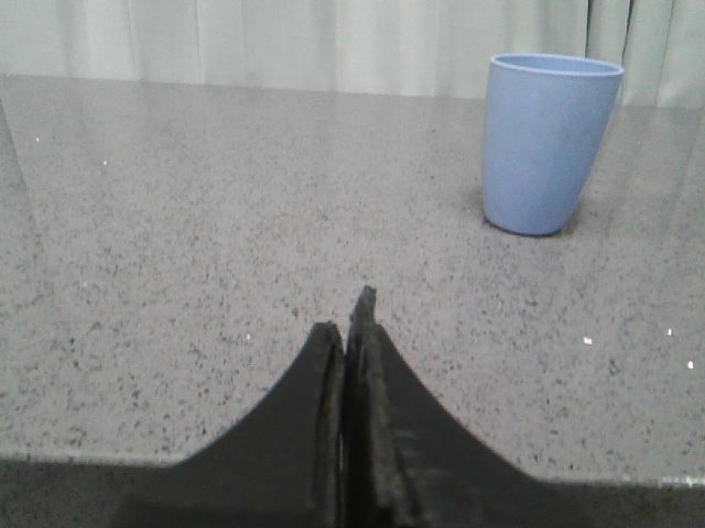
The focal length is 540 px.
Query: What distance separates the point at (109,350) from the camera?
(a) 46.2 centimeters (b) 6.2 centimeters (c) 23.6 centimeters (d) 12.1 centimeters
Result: c
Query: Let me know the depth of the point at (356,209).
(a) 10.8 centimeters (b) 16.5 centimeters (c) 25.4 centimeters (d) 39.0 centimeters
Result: d
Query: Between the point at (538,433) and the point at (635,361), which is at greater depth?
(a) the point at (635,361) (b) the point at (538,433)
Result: a
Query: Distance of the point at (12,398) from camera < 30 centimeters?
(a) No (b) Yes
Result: b
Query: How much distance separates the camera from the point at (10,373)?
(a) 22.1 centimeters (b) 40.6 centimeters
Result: a
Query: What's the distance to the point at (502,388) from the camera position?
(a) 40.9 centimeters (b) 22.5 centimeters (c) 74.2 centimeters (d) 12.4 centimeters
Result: b
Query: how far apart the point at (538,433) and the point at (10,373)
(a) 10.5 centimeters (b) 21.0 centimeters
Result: b
